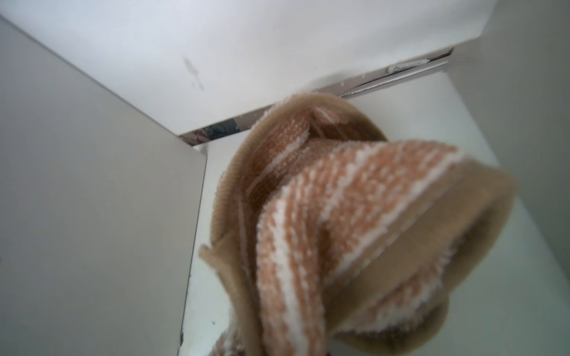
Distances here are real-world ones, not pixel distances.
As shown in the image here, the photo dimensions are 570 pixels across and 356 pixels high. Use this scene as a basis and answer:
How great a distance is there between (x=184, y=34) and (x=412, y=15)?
97mm

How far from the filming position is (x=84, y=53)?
0.091 meters

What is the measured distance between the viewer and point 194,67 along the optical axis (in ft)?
0.327

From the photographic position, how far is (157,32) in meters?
0.084

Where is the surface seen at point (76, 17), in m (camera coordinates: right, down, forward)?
(-0.081, -0.058, 0.077)

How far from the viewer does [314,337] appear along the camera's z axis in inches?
2.29

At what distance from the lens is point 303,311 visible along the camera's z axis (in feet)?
0.181

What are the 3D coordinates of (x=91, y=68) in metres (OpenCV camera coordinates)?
(-0.095, -0.049, 0.097)

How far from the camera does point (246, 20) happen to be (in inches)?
3.21

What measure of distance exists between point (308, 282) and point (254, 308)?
0.050ft

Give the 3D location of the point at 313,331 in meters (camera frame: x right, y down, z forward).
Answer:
(0.008, 0.042, 0.059)

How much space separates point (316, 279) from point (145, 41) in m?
0.111

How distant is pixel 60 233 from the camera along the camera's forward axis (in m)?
0.087

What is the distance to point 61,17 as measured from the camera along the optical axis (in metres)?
0.077

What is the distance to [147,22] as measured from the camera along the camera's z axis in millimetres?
80

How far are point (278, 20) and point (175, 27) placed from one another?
42mm
